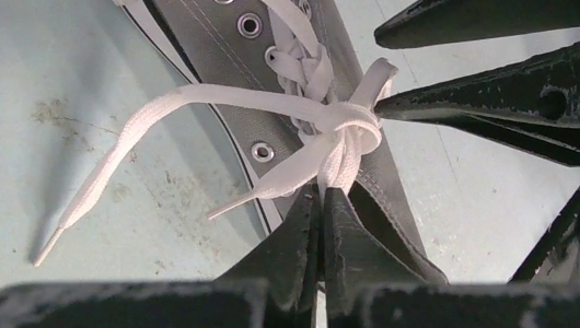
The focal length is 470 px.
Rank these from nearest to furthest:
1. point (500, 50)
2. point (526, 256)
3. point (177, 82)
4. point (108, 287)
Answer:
point (108, 287) → point (177, 82) → point (500, 50) → point (526, 256)

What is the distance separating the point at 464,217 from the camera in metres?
0.316

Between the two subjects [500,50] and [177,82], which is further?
[500,50]

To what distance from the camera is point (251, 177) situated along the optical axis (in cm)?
20.4

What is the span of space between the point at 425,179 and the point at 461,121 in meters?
0.131

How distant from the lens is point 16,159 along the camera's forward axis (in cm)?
18.5

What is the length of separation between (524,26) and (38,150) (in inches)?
7.36

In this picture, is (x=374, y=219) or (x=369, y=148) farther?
(x=374, y=219)

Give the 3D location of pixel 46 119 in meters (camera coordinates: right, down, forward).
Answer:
(-0.093, -0.017, 0.188)

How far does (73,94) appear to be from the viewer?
0.629ft

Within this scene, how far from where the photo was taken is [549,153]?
0.526 feet

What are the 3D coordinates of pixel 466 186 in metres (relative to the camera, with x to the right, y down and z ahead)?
(0.122, 0.015, 0.314)

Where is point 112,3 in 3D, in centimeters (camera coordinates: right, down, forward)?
(-7.2, -6.6, 19.5)

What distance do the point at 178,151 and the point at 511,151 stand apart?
24.6 centimetres

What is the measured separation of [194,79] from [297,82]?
45mm

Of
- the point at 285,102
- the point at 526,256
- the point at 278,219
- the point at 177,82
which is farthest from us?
the point at 526,256

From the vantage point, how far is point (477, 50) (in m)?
0.309

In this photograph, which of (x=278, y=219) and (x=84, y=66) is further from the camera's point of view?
(x=278, y=219)

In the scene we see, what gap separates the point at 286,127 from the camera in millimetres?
184

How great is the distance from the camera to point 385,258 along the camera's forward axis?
88mm

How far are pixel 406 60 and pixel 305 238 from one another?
204 mm

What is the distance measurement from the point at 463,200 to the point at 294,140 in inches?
6.96

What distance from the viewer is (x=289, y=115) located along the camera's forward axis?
16.4cm
